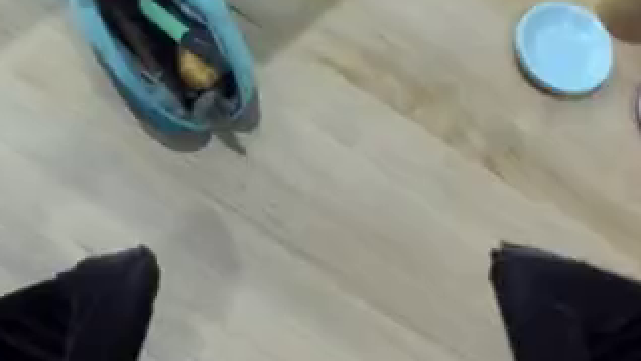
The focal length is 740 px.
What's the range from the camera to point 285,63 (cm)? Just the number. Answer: 55.7
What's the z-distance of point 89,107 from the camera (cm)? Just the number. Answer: 52.4
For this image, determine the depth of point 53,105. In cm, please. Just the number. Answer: 52.1
